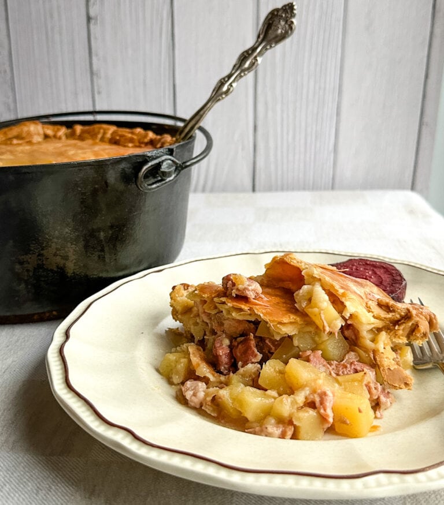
Regardless of how they appear in the image, the bigger of the pickled beet slice at [376, 275] and the chunk of meat at [273, 430] is the pickled beet slice.
The real-world length of the flaky pie crust piece at [311, 311] comes to approximately 14 centimetres.
End to end, the diced potato at [323, 310] spans about 3 centimetres.
Between the diced potato at [323, 310] and the ornate serving spoon at [245, 62], the more distant from the lens is the ornate serving spoon.
